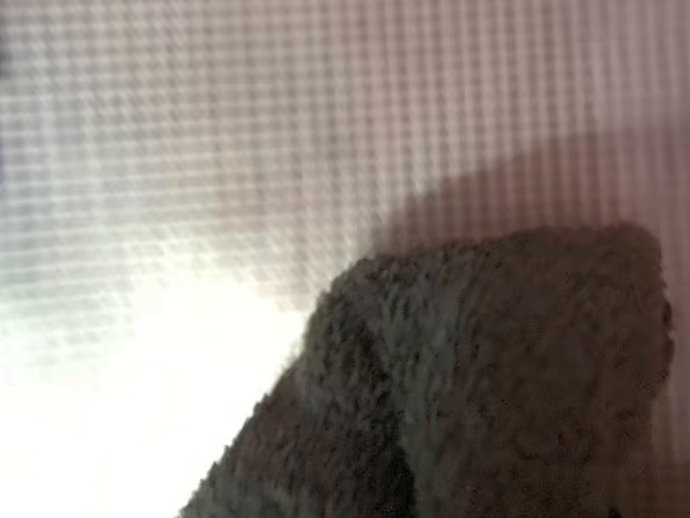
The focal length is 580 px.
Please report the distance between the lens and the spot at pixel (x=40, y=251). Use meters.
0.122 meters
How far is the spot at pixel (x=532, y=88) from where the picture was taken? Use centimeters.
9.3 centimeters
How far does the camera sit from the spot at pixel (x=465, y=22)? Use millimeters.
94 millimeters
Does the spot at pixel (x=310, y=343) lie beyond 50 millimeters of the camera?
yep
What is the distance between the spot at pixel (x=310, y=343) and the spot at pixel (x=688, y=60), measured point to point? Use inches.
2.9 inches
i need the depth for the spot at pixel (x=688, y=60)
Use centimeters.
8.4 centimeters
